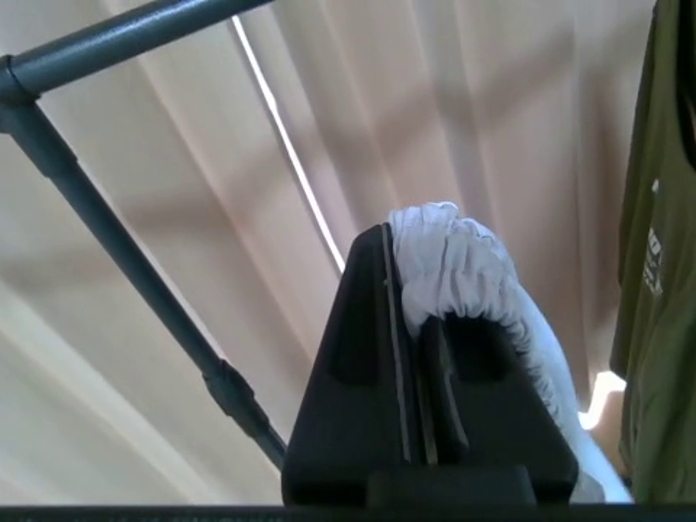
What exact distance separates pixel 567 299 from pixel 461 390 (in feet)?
3.114

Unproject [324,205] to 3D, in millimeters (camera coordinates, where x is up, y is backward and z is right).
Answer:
(77, -657, -33)

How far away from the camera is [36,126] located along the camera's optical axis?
0.932 ft

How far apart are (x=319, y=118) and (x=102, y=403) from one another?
23.96 inches

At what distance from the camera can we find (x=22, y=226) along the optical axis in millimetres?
606

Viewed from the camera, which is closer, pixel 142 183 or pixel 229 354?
pixel 142 183

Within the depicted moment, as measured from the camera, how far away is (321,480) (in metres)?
0.065

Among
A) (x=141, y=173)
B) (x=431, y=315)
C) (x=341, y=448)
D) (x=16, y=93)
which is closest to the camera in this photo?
(x=341, y=448)

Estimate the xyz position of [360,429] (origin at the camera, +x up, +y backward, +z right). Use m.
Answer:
(-0.025, -0.071, 0.002)

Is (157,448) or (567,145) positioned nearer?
(567,145)

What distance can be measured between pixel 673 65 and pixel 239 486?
3.458 ft

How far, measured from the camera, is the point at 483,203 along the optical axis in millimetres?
756

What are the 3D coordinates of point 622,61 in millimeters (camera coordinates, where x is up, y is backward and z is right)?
(294, -678, 405)

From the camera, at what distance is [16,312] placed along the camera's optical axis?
0.669 metres

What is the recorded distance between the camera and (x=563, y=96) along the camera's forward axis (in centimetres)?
67.9

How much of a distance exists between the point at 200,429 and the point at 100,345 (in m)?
0.277

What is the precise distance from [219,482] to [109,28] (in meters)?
0.964

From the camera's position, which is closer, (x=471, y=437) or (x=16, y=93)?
(x=471, y=437)

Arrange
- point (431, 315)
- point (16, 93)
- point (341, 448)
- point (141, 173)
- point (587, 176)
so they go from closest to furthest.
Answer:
point (341, 448), point (431, 315), point (16, 93), point (141, 173), point (587, 176)

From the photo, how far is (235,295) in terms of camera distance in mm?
746

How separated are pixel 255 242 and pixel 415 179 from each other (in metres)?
0.259

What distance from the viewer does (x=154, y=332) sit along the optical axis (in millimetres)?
764

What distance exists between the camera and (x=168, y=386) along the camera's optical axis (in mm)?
825
